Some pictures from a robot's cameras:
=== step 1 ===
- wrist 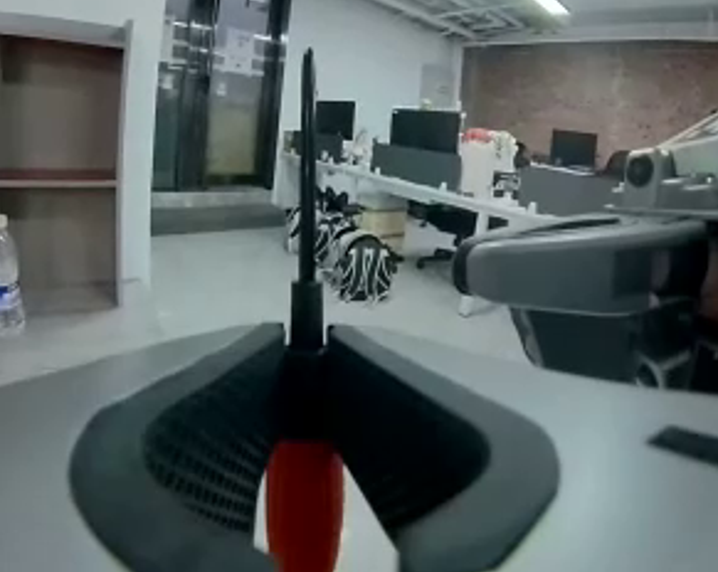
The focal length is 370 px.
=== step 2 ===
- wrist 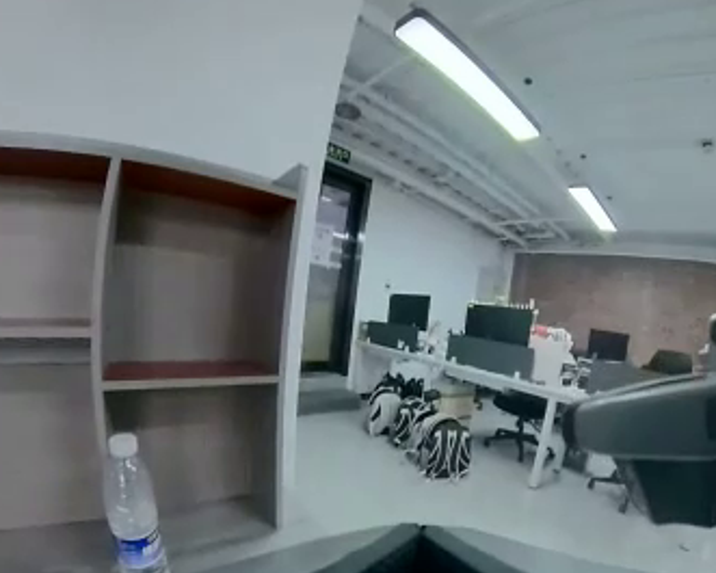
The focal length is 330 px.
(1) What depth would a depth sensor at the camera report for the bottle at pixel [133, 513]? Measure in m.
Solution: I'd say 0.29 metres.
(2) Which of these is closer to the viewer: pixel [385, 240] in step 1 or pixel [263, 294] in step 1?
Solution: I'd say pixel [263, 294] in step 1.
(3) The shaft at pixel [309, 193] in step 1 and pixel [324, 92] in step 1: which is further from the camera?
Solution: Pixel [324, 92] in step 1 is deeper.
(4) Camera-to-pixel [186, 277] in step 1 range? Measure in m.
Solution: Looks like 2.47 metres.
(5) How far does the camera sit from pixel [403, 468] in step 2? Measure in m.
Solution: 2.08 metres from the camera.
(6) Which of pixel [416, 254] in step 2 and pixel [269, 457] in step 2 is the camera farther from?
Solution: That's pixel [416, 254] in step 2.
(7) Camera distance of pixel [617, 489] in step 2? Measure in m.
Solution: Approximately 1.65 metres.
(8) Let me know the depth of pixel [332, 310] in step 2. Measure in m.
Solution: Somewhere near 3.74 metres.
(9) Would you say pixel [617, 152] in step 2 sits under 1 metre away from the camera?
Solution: no
